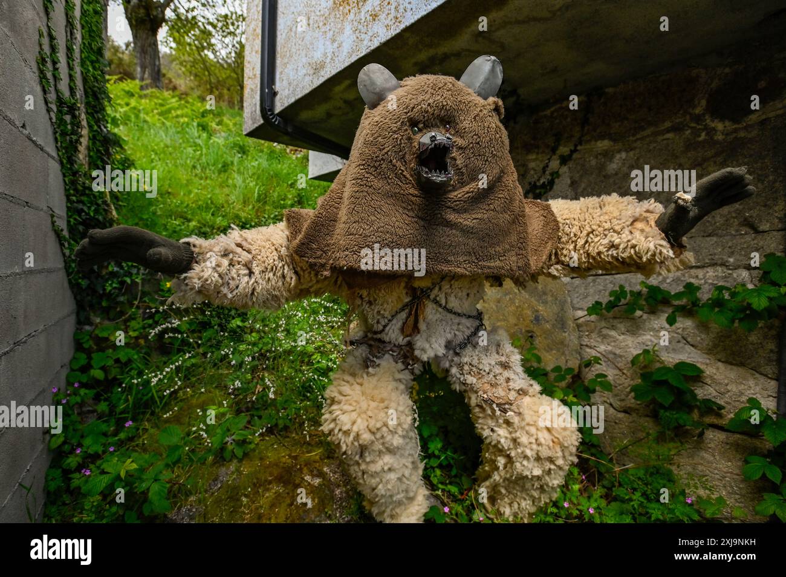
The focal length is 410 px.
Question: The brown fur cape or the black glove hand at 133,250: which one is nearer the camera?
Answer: the black glove hand

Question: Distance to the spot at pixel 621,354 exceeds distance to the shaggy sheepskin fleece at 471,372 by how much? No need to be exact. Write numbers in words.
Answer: five hundred seventy-four millimetres

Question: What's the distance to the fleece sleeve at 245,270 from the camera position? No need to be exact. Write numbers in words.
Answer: one thousand sixty-three millimetres

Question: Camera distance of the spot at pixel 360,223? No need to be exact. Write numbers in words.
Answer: one thousand seventy-seven millimetres

